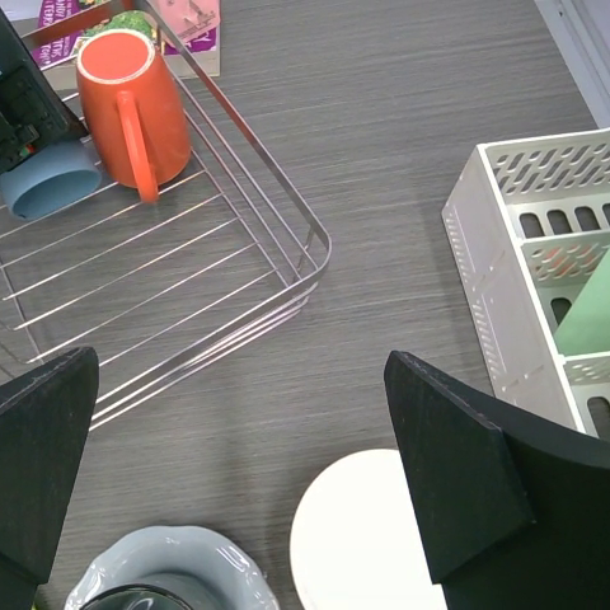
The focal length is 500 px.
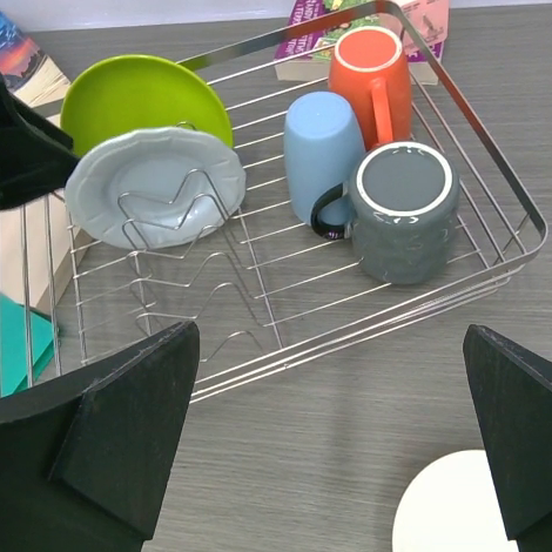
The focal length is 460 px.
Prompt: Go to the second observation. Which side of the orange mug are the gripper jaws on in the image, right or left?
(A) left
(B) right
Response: A

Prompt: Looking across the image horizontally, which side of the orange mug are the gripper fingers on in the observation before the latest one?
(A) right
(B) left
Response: A

